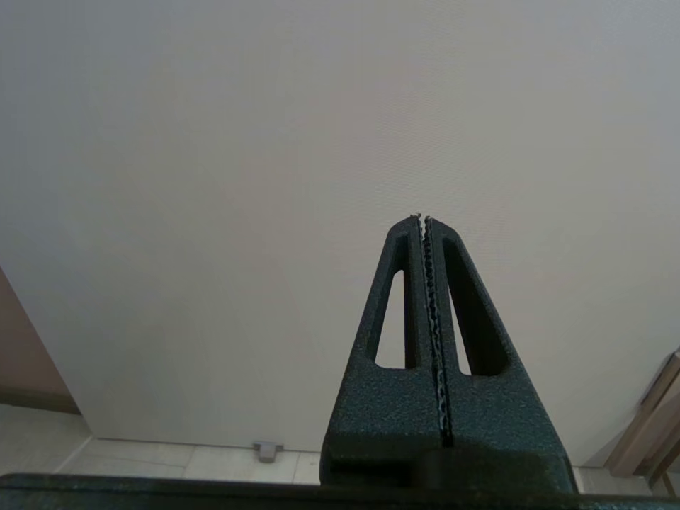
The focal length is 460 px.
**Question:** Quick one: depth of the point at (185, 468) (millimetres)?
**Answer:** 878 mm

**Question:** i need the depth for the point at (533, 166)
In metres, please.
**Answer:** 0.467 m

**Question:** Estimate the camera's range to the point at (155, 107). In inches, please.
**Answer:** 19.9 in

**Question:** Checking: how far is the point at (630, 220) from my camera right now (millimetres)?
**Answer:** 484 mm

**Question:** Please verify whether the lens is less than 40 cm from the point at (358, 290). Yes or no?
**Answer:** No

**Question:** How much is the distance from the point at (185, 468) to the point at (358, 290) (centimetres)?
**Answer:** 54.6 cm

